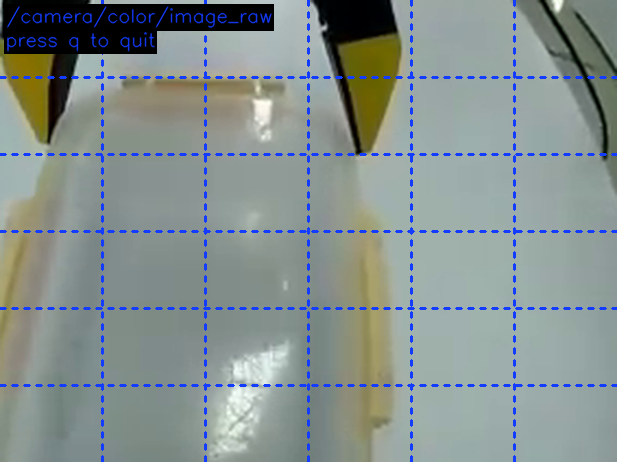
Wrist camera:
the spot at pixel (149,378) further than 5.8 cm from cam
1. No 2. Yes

2

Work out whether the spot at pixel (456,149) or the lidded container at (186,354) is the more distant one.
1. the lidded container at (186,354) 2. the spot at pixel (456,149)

2

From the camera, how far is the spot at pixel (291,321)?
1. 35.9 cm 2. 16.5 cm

2

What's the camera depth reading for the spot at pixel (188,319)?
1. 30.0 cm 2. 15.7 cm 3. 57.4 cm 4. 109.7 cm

2

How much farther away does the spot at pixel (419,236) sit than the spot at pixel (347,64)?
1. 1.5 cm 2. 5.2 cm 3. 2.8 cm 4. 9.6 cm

4

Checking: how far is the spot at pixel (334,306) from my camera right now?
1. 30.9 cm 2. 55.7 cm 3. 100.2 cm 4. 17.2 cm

4

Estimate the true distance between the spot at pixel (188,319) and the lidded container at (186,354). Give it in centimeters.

1.3 cm

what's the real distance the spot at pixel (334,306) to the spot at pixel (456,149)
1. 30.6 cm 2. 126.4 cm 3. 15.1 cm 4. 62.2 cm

3

